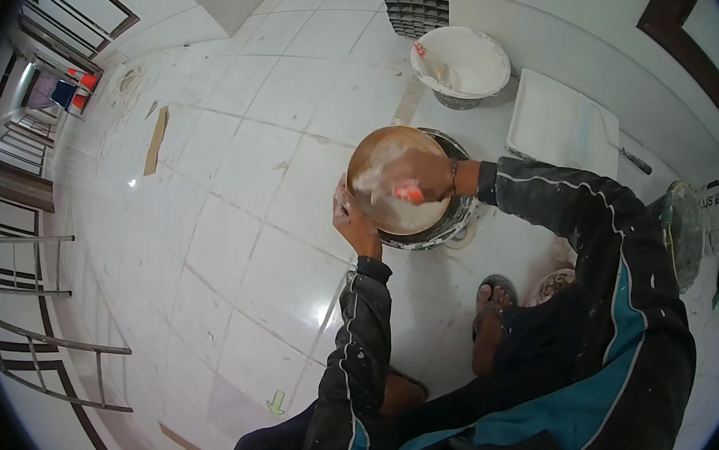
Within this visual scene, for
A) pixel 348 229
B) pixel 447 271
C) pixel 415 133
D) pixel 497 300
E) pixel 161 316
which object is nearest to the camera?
pixel 348 229

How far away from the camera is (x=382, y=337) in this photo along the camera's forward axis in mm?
398

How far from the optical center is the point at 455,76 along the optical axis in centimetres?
64.3

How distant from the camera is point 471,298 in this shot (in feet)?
1.974

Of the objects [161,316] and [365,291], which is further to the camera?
[161,316]

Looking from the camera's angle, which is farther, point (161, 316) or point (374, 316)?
point (161, 316)

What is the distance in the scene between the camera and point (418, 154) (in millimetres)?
369

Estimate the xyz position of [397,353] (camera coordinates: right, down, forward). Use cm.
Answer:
(9.7, 34.1, 64.0)

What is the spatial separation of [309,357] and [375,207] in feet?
1.575

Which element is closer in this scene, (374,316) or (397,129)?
(374,316)

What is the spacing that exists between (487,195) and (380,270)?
213 millimetres

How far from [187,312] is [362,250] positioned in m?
0.788

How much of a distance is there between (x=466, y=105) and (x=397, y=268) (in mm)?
471

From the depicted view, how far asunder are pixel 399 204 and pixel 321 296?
0.350 m

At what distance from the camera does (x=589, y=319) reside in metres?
0.152

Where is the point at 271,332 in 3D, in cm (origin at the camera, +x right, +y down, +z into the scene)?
(-26.4, 32.3, 71.7)

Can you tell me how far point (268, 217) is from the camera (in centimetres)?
77.2

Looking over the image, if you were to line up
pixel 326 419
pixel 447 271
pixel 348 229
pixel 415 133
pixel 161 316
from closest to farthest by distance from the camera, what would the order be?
pixel 326 419 → pixel 348 229 → pixel 415 133 → pixel 447 271 → pixel 161 316

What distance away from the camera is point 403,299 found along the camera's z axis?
65.6 cm

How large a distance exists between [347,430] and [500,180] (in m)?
0.380

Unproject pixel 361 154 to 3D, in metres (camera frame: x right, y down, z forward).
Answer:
(0.003, -0.132, 0.484)

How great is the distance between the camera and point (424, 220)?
501mm

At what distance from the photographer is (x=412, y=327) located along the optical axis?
637 millimetres
